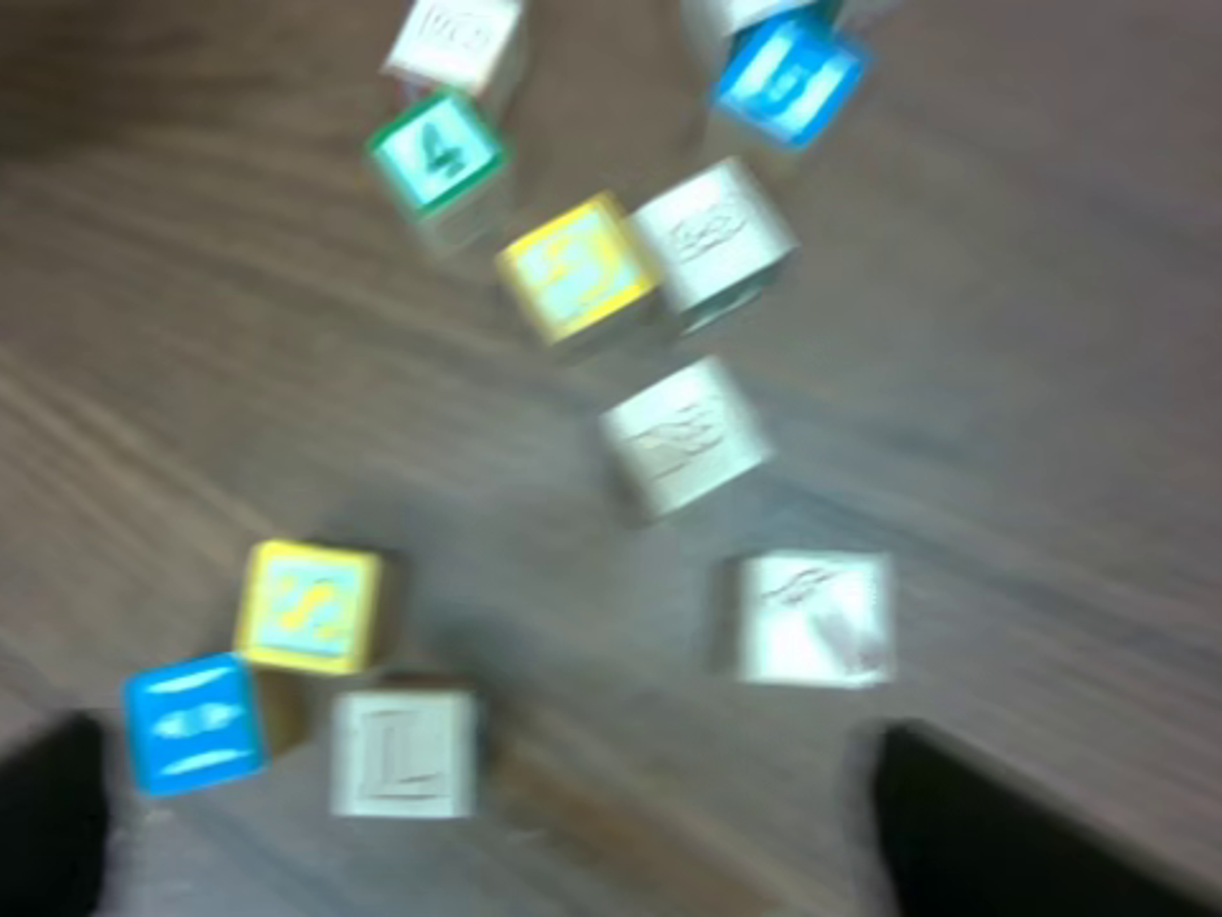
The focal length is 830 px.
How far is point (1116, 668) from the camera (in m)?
0.22
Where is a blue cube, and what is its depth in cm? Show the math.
Location: (192, 699)
Edges: (131, 739), (255, 711)
Apparent size = sqrt((255 - 131)^2 + (739 - 711)^2) = 127 px
Actual size: about 3.2 cm
Depth = focal length * actual size / apparent size = 830 * 3.2 / 127 = 20.9 cm
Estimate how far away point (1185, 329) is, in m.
0.23
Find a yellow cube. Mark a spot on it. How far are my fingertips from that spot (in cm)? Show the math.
Where the fingertips would meet: pixel (507, 758), depth: about 9.5 cm
Yellow cube: pixel (309, 584), depth: about 20.8 cm
Forward = object depth - fingertip depth = 20.8 - 9.5 = 11.3 cm
Right of the fingertips: about -5.0 cm
Down from the fingertips: about -0.2 cm
Straight-line distance = sqrt(forward^2 + right^2 + down^2) = sqrt(11.3^2 + (-5.0)^2 + (-0.2)^2) = 12.4 cm
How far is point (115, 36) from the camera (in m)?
0.27
